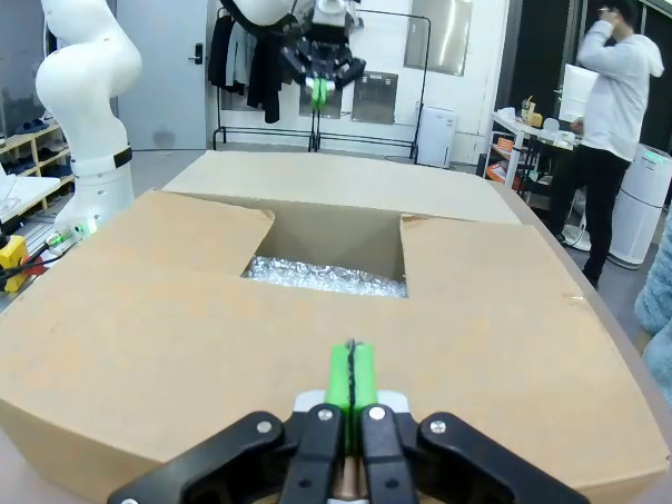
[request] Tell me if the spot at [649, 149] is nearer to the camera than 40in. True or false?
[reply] False
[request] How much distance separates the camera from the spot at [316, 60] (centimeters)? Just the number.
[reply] 52
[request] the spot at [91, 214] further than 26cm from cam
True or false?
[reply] True
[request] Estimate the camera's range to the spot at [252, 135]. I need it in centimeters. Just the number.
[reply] 396
